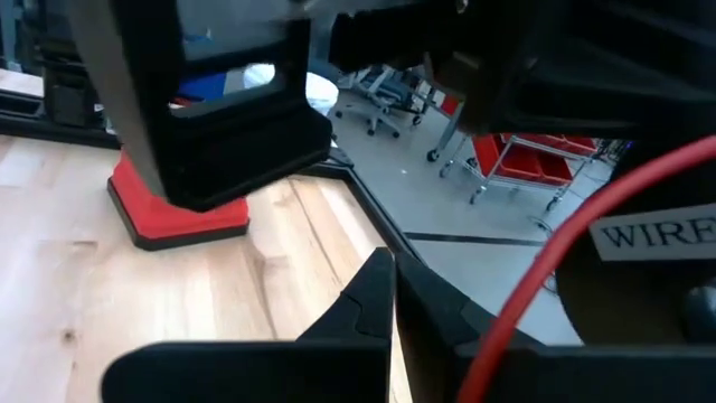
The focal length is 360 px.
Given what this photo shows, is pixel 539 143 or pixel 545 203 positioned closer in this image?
pixel 539 143

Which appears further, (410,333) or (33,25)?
(33,25)

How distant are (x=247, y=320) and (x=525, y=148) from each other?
3.11m

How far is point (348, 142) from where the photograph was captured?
302.9 centimetres

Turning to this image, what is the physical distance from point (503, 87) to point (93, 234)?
1.196 feet

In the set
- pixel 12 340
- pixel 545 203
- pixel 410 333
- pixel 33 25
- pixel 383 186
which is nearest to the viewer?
pixel 410 333

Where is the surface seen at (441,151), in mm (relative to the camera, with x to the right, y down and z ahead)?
(775, -493, 3450)

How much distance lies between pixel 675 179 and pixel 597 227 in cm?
1.4

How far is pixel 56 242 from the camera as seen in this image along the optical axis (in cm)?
29.6

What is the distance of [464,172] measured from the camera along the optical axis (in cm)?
346.6

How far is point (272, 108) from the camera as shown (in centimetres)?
6.4

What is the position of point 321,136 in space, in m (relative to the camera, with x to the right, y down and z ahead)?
(-0.007, -0.013, 0.068)

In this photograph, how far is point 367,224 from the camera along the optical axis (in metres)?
0.51

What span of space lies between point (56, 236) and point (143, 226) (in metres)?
0.07

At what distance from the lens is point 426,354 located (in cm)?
7.2

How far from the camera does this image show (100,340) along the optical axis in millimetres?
244

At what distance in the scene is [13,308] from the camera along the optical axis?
0.793ft
